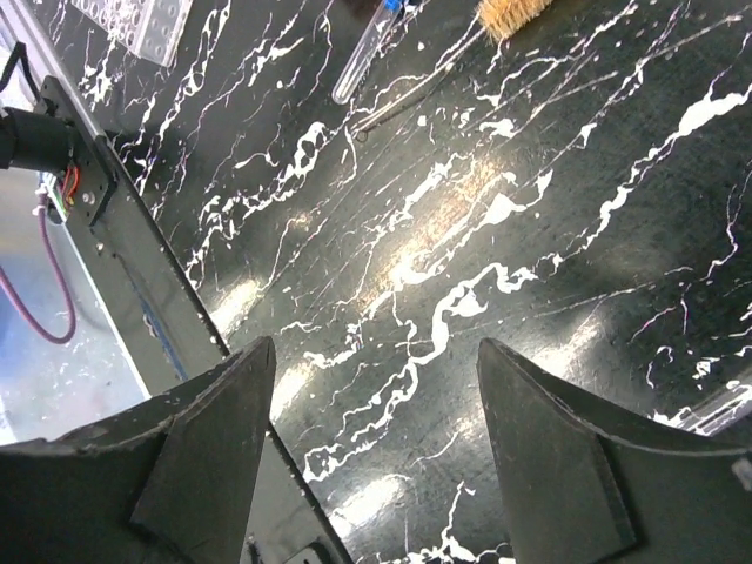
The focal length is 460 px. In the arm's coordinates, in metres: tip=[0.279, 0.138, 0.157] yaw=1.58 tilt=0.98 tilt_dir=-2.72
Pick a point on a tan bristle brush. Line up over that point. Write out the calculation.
Tan bristle brush: at (502, 18)
Where the gripper would land: (505, 316)
Error right in the image: about 0.006 m
Error up in the image: about 0.169 m
Image right, in the arm's axes = (cos(yaw), sin(yaw)) = (cos(1.58), sin(1.58)) = (-0.009, 1.000)
Image up, in the arm's axes = (-sin(yaw), cos(yaw)) = (-1.000, -0.009)
Move = error right * image right + error up * image up = 0.006 * (-0.009, 1.000) + 0.169 * (-1.000, -0.009) = (-0.169, 0.004) m
New position = tip + move = (0.279, 0.138) + (-0.169, 0.004) = (0.110, 0.142) m
Distance to move = sqrt((-0.169)^2 + 0.004^2) = 0.169 m
Lined up already (within 0.02 m)? 0.169 >= 0.02, so no
